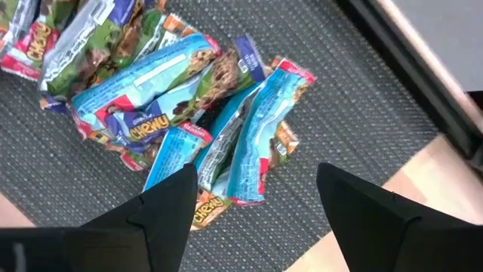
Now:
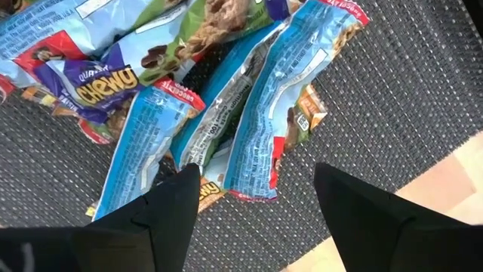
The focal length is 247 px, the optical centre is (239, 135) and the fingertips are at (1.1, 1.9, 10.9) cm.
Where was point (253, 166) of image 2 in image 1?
[246, 177]
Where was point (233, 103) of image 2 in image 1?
[231, 137]
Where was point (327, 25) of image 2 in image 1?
[287, 84]
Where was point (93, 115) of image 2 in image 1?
[136, 147]
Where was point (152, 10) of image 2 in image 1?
[178, 80]
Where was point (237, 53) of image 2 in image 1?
[232, 103]
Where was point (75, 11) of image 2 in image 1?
[132, 83]
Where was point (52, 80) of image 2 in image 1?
[114, 125]
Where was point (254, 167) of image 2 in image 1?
[247, 178]
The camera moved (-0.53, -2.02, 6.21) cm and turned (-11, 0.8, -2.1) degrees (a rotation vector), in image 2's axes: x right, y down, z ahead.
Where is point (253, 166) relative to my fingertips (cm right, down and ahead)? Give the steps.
In image 1: (246, 177)
Lens distortion: small
Corrected for the turn = (246, 177) rotated by (11, -0.8, 2.1) degrees = (242, 129)
Parallax in y = 129 - 166 = -37 px
Pixels from centre = 129 - 135 = -6 px
Depth = (focal length × move down - pixels from centre × move ahead) / parallax = (247 × (-2.02) - (-6) × 6.21) / (-37) = (-498.94 - (-37.26)) / (-37) = -461.68 / (-37) = 12.5 cm
Right of the camera = (x - centre x) × depth / focal length = (253 - 239) × 12.5 / 247 = 0.7 cm
Down from the camera = (y - centre y) × depth / focal length = (166 - 135) × 12.5 / 247 = 1.6 cm
From the fingertips = (right, down, depth) - fingertips = (0.7, 1.6, 12.5) - (1.1, 1.9, 10.9) = (-0.4, -0.3, 1.6) cm
Between the fingers? no
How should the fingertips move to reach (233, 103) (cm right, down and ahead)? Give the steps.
In image 1: (231, 137)
Lens distortion: small
Corrected for the turn = (231, 137) rotated by (11, -0.8, 2.1) degrees = (228, 89)
Parallax in y = 89 - 103 = -14 px
Pixels from centre = 89 - 135 = -46 px
Depth = (focal length × move down - pixels from centre × move ahead) / parallax = (247 × (-2.02) - (-46) × 6.21) / (-14) = (-498.94 - (-285.66)) / (-14) = -213.28 / (-14) = 15.2 cm
Right of the camera = (x - centre x) × depth / focal length = (233 - 239) × 15.2 / 247 = -0.4 cm
Down from the camera = (y - centre y) × depth / focal length = (103 - 135) × 15.2 / 247 = -2.0 cm
From the fingertips = (right, down, depth) - fingertips = (-0.4, -2.0, 15.2) - (1.1, 1.9, 10.9) = (-1.5, -3.9, 4.3) cm
Between the fingers? no
